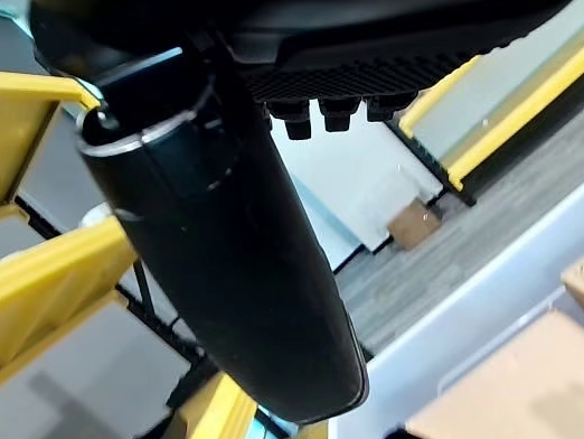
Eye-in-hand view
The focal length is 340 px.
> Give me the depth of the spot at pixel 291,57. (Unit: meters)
0.05
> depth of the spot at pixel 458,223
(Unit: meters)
1.71
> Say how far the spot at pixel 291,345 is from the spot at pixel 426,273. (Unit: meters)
1.71
